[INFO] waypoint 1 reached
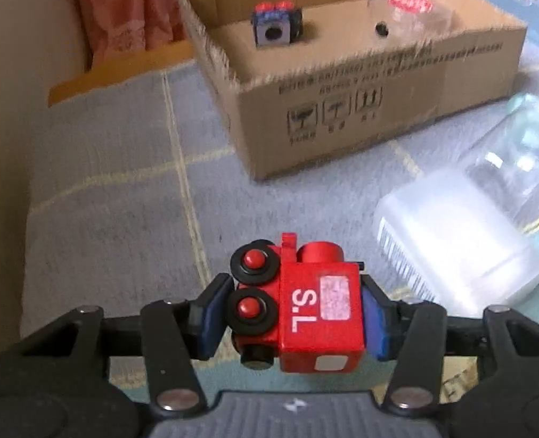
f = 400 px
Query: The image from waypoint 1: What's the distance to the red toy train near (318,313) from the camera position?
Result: 12.6 centimetres.
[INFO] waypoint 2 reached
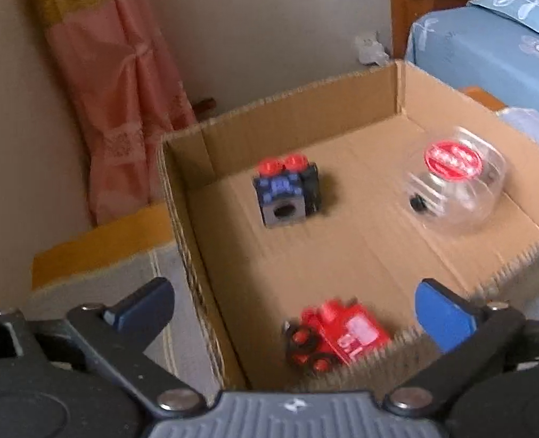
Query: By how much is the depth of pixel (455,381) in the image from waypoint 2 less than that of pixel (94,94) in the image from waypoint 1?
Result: 29.8 centimetres.
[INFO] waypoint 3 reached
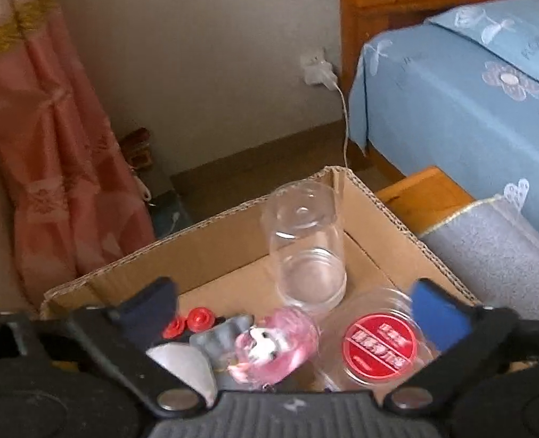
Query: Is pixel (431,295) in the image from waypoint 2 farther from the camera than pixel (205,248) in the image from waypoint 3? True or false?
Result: False.
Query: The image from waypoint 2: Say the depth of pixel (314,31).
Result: 110.9 centimetres.
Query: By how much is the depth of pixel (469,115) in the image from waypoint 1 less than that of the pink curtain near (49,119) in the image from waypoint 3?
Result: 32.4 centimetres.
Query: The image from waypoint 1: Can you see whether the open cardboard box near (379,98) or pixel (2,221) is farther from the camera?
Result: Pixel (2,221).
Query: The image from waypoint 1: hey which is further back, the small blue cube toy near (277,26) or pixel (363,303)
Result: The small blue cube toy near (277,26).
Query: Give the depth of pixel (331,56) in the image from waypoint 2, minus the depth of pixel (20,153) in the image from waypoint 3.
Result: 54.4 centimetres.
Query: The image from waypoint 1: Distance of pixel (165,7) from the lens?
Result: 79.6 centimetres.
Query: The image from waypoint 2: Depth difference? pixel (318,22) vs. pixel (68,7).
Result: 51.1 centimetres.
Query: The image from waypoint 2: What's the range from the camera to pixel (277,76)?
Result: 117.3 centimetres.
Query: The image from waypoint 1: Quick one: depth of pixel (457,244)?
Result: 17.5 centimetres.
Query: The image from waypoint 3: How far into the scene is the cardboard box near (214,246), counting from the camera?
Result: 29.6 centimetres.
